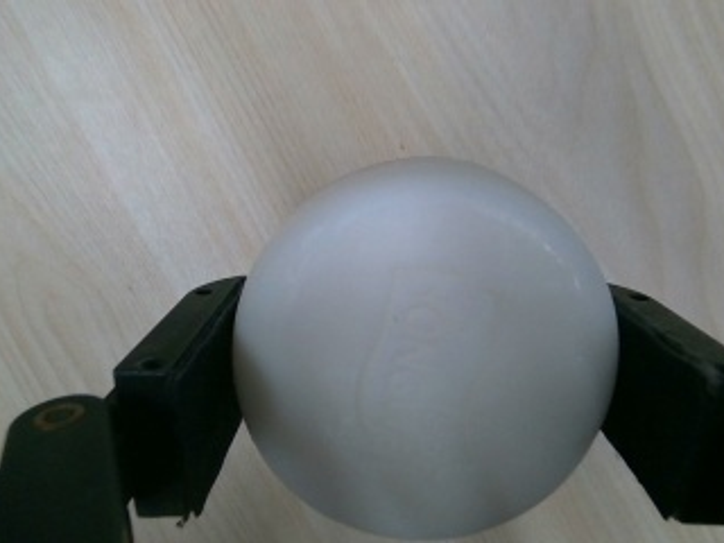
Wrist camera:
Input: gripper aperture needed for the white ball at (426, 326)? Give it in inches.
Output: 2.3 inches
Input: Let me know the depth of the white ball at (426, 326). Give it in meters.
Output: 0.070 meters
